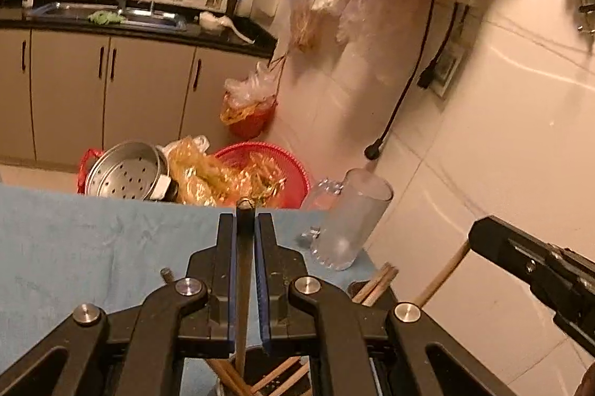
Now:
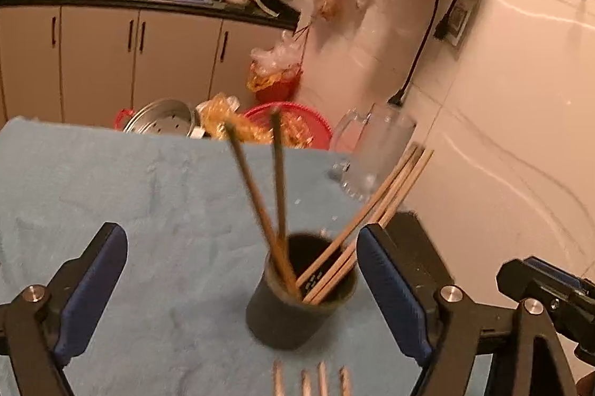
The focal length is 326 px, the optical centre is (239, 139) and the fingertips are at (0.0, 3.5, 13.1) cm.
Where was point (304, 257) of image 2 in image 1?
[260, 368]
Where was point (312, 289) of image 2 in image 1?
out of view
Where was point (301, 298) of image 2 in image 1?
out of view
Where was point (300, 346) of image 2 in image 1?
out of view
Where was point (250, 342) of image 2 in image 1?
out of view
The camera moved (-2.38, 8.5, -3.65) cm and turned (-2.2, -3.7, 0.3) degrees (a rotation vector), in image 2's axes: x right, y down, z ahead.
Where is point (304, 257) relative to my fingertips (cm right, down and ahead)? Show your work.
Match in image 1: (260, 368)
Lens distortion: too large to triangulate
Estimated depth ≈ 28.4 cm
Right of the camera ≈ 6.0 cm
Down from the camera ≈ 10.9 cm
From the fingertips = (right, down, depth) - fingertips = (6.0, 10.9, 28.4) - (0.0, 3.5, 13.1) = (6.0, 7.4, 15.3) cm
Between the fingers? no
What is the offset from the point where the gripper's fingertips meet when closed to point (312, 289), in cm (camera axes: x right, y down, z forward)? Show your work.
Match in image 1: out of view, so can't triangulate
Estimated depth ≈ 26.2 cm
Right of the camera ≈ 6.4 cm
Down from the camera ≈ 13.3 cm
From the fingertips = (right, down, depth) - fingertips = (6.4, 13.3, 26.2) - (0.0, 3.5, 13.1) = (6.4, 9.8, 13.1) cm
Between the fingers? no
